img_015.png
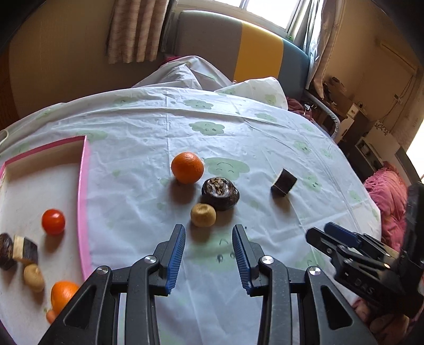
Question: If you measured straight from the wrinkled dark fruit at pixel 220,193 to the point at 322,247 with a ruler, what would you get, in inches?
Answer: 4.9 inches.

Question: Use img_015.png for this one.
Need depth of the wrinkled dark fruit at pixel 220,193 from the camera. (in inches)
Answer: 7.0 inches.

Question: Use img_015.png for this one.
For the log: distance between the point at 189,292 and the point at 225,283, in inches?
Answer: 1.4 inches.

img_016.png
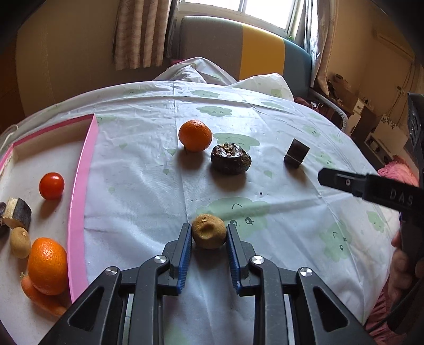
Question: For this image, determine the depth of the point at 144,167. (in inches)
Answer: 6.4 inches.

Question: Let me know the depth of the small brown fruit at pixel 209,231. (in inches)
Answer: 4.2 inches.

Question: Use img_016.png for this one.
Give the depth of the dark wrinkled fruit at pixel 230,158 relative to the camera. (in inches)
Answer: 6.2 inches.

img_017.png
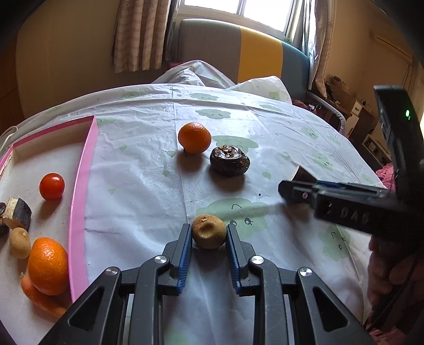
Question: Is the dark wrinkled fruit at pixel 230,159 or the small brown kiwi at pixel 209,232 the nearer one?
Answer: The small brown kiwi.

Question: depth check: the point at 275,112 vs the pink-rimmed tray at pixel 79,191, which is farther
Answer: The point at 275,112.

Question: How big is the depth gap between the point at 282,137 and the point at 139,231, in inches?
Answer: 6.1 inches.

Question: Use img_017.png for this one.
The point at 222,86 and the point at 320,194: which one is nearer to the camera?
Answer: The point at 320,194.

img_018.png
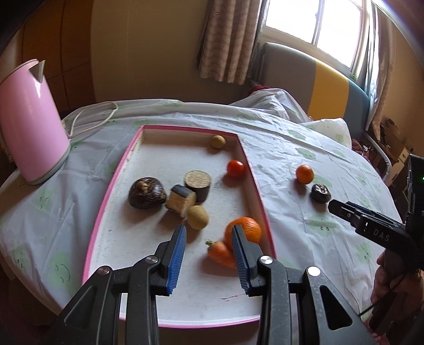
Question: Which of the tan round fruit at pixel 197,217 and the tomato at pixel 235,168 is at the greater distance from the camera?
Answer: The tomato.

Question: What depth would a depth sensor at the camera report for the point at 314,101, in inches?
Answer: 34.1 inches.

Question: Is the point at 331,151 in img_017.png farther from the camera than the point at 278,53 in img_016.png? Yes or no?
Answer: No.

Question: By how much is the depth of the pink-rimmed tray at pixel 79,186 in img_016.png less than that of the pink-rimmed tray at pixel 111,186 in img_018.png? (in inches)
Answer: 2.5 inches.

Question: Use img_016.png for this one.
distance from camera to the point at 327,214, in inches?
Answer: 6.1 inches.

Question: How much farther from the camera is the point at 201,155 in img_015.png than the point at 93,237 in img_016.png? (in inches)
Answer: 5.4 inches.

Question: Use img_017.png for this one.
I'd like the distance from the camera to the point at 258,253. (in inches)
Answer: 4.7 inches.

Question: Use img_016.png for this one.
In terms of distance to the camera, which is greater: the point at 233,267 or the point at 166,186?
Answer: The point at 166,186.

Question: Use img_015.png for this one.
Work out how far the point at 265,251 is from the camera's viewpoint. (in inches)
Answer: 6.5 inches.

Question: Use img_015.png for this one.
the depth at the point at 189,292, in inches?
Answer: 4.9 inches.

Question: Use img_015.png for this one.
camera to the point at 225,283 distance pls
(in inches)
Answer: 5.4 inches.

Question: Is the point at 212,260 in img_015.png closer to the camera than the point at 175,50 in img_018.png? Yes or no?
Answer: Yes.

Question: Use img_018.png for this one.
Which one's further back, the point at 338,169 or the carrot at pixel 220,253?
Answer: The point at 338,169.

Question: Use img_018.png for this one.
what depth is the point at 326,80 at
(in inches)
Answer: 29.8 inches.

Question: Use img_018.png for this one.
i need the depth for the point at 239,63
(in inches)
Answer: 32.2 inches.

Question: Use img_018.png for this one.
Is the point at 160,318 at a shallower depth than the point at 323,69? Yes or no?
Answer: Yes.

